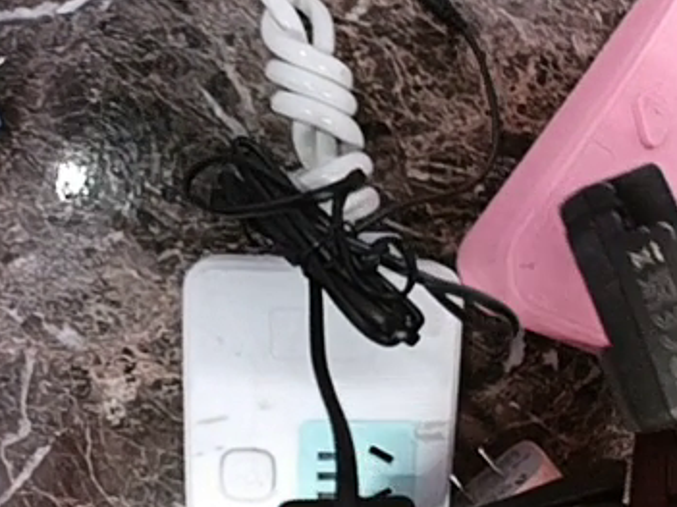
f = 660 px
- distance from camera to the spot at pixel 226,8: 20.4 centimeters
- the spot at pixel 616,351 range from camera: 12.4 centimeters
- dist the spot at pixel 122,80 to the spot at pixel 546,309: 14.8 centimeters
